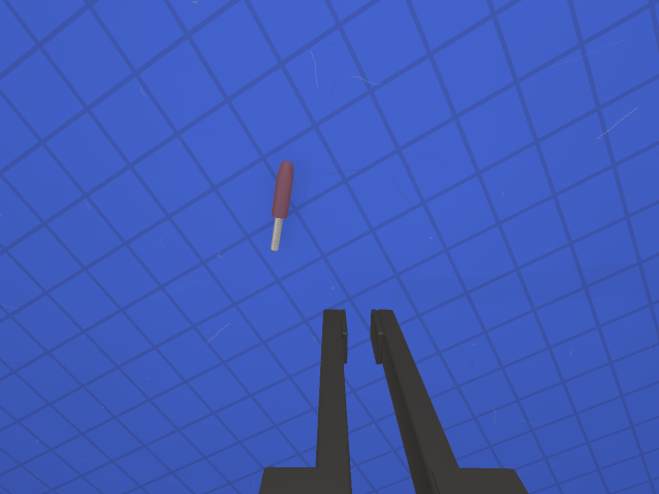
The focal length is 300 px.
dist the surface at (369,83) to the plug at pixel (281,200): 6.5 cm
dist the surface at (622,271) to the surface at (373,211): 13.9 cm
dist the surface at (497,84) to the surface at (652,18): 6.5 cm
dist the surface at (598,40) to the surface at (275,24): 13.7 cm
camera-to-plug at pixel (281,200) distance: 14.0 cm
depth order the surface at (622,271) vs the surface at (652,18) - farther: the surface at (622,271)
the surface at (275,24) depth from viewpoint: 12.5 cm
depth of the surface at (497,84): 13.2 cm
